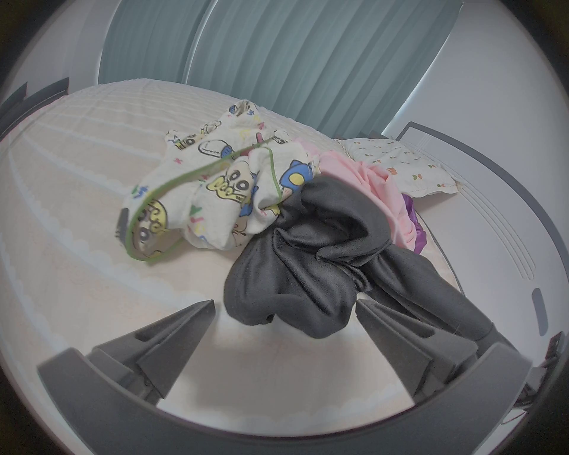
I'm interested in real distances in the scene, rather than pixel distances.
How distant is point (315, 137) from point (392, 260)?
77.2 centimetres

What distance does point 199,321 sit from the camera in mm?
73

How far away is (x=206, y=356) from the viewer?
0.245 feet

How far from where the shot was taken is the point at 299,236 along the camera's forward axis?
5.76 inches

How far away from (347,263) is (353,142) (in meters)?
0.966

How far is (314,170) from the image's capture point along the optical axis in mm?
142

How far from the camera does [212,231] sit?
98 mm

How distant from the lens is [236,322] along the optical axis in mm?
98

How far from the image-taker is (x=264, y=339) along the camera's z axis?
0.098 metres

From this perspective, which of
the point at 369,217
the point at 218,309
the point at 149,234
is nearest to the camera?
the point at 149,234

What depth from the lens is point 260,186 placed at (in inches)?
4.76

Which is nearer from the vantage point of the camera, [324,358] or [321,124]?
[324,358]

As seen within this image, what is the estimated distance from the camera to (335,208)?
0.122 meters

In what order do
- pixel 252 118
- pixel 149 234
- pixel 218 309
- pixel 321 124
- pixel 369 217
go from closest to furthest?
pixel 149 234 → pixel 218 309 → pixel 369 217 → pixel 252 118 → pixel 321 124

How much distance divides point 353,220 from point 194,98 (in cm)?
75.7

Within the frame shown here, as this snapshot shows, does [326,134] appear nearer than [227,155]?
No

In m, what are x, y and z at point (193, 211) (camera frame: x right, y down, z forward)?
(-0.061, -0.011, 0.094)

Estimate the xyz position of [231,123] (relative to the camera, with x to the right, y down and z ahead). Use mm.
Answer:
(-62, -122, 154)

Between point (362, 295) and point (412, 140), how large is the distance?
3.652 ft

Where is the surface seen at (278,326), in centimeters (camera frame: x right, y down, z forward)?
(-0.5, 7.8, 10.8)

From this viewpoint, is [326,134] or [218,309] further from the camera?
[326,134]

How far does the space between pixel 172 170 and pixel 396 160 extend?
81.0 centimetres

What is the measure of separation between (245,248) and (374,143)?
1.044 meters
